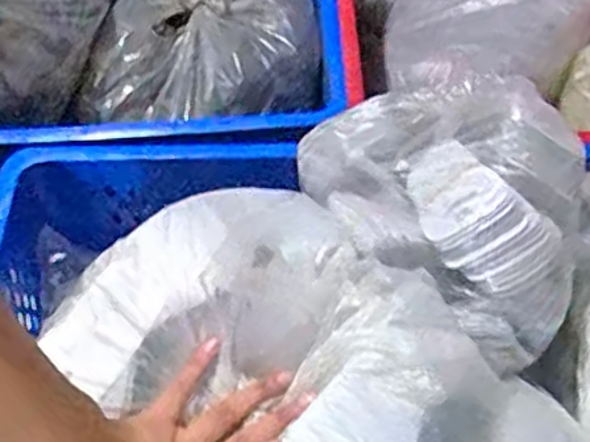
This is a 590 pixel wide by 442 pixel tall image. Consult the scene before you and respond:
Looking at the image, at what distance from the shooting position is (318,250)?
2.030 ft

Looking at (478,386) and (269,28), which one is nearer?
(478,386)

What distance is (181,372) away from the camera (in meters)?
0.541

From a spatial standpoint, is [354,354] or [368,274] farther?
[368,274]

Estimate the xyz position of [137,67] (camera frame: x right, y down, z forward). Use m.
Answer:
(-0.215, -0.210, 1.104)

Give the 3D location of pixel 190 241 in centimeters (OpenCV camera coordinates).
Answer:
(-7.6, 1.5, 58.9)

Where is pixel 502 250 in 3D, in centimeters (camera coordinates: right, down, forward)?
(14.8, 2.1, 56.8)

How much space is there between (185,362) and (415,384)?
0.166 meters

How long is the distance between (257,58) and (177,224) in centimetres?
49.8

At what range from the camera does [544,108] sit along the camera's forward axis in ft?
2.015

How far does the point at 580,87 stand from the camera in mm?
1091

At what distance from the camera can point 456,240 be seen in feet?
1.876

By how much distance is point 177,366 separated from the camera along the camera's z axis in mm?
556

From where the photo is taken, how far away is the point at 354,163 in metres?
0.655

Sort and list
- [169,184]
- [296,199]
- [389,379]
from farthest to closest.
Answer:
[169,184]
[296,199]
[389,379]

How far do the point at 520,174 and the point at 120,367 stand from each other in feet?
1.045

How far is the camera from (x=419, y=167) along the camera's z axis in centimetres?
62.7

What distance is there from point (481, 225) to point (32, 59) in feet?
2.054

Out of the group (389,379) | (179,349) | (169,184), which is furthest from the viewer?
(169,184)

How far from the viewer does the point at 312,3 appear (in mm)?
1093

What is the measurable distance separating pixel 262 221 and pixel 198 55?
48.1cm

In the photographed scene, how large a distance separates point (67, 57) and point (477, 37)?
1.882ft
